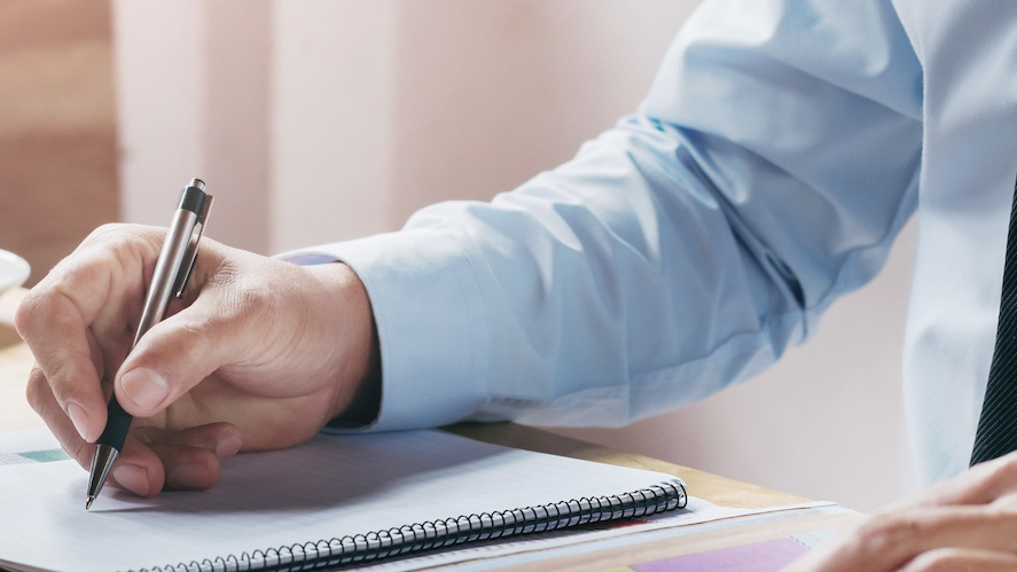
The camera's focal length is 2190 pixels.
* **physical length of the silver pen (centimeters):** 13.1
